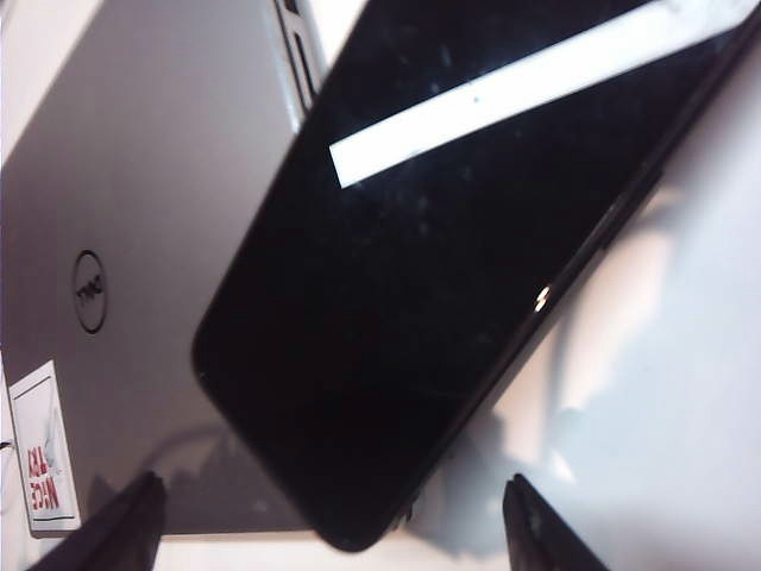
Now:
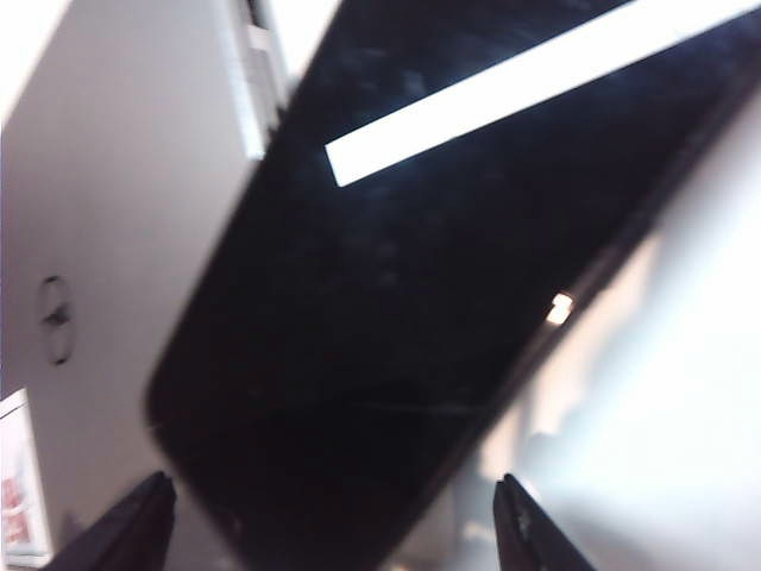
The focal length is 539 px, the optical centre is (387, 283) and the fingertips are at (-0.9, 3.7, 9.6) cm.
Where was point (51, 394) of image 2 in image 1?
[83, 363]
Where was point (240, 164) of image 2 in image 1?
[286, 136]
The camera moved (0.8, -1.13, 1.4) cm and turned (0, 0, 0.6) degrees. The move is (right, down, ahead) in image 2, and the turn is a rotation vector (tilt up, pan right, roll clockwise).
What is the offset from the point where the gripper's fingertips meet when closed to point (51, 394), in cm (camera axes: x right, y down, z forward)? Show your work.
In image 1: (83, 363)
Lens distortion: small
Without the rotation = (83, 363) rotated by (0, 0, -0.6) degrees = (84, 366)
Disparity in x = 84 - 51 = 33 px
Pixels from centre = 84 - 387 = -303 px
Depth = (focal length * move right - pixels from centre * move ahead) / disparity = (539 * 0.8 - (-303) * 1.4) / 33 = (431.2 - (-424.2)) / 33 = 855.4 / 33 = 25.9 cm
Right of the camera = (x - centre x) * depth / focal length = (51 - 387) * 25.9 / 539 = -16.1 cm
Down from the camera = (y - centre y) * depth / focal length = (394 - 283) * 25.9 / 539 = 5.3 cm
Offset = (right, down, depth) - fingertips = (-16.1, 5.3, 25.9) - (-0.9, 3.7, 9.6) = (-15.2, 1.6, 16.3) cm
If I closed now, would that point be between the fingertips? no
